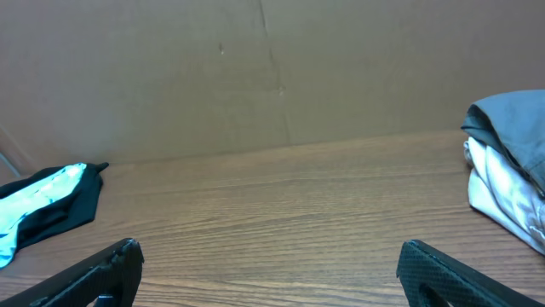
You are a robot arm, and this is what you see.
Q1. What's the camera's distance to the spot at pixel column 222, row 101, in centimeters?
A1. Approx. 62.5 centimeters.

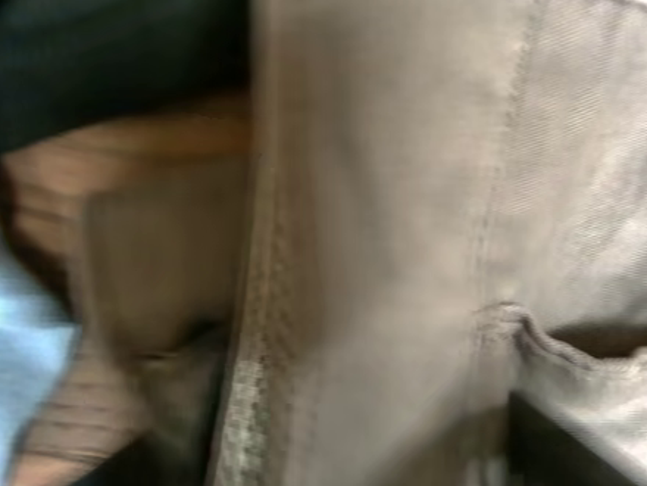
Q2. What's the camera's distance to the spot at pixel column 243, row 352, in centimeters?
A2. Approx. 9.5 centimeters.

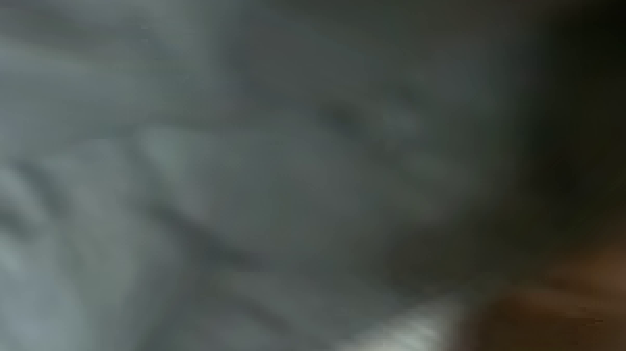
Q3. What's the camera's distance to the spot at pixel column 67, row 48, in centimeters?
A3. Approx. 11.1 centimeters.

